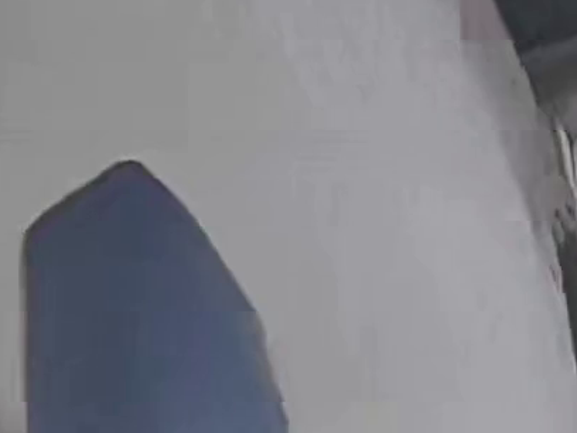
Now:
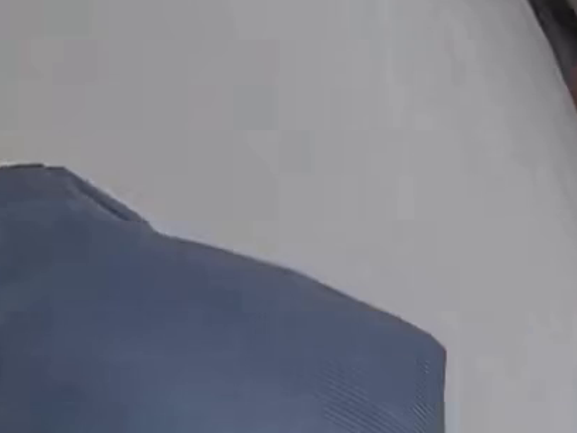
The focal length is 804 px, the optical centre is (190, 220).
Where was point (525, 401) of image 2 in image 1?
[359, 94]
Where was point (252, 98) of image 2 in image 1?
out of view
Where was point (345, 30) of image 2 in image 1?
out of view
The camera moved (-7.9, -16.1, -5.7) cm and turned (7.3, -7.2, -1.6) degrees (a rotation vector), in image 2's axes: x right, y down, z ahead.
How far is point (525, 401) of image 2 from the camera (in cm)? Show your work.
Same point in image 1: (359, 94)
Lens distortion: too large to triangulate
Depth by eye ≈ 60.7 cm
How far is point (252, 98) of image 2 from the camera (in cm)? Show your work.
Same point in image 1: out of view, so can't triangulate
Depth by eye ≈ 38.7 cm
